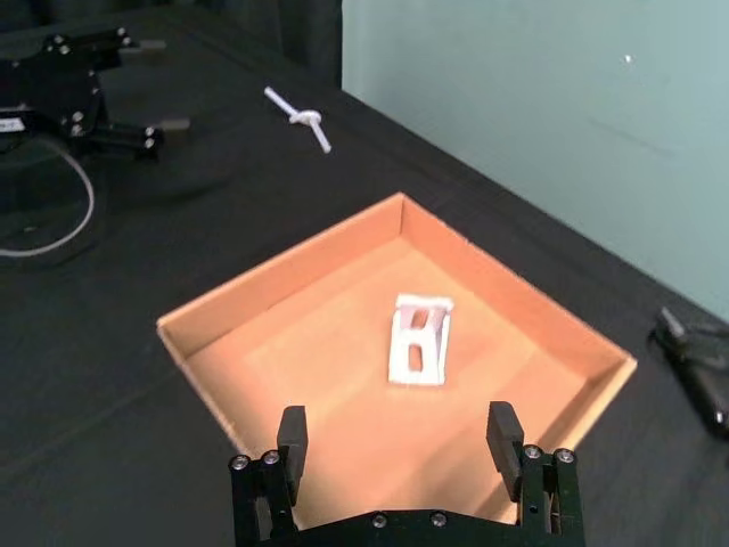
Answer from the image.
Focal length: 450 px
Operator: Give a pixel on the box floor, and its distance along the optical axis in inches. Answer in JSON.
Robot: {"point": [286, 365], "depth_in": 11.4}
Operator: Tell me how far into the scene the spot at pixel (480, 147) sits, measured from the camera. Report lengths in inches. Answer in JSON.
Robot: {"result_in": 31.4}
